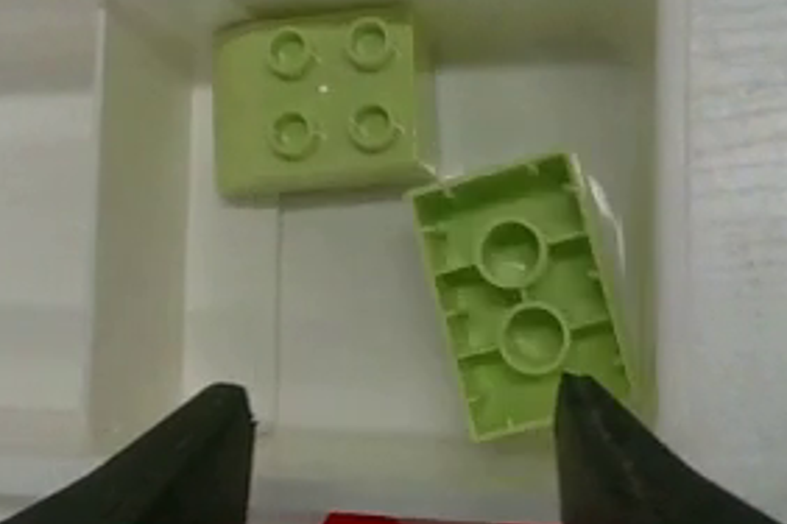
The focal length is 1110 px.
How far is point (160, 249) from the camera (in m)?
0.229
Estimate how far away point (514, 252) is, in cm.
20.6
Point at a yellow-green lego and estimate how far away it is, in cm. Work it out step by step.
Pixel: (319, 98)
Endpoints: (217, 111), (428, 94)
Span in the image = sqrt((428 - 217)**2 + (111 - 94)**2) = 212 px
Actual span ~ 4.3 cm
Distance = focal length * actual span / span in the image = 1110 * 4.3 / 212 = 22.5 cm
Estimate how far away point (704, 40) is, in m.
0.222
